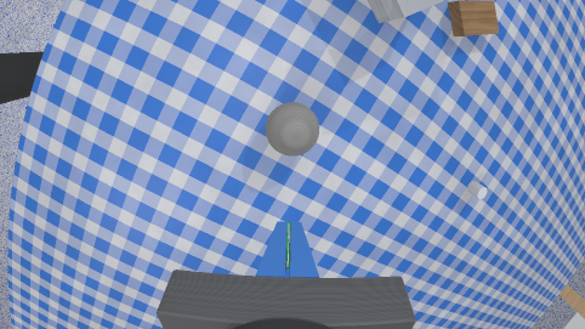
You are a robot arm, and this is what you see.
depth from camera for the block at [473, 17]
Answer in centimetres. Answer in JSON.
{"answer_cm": 21.8}

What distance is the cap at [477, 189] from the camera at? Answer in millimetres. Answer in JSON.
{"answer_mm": 278}

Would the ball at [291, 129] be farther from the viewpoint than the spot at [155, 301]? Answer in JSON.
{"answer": false}

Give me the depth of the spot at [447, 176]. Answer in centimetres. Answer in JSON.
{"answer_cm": 28.5}

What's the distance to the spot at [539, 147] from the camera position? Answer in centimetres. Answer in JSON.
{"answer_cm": 29.7}

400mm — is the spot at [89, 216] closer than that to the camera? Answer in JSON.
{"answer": true}

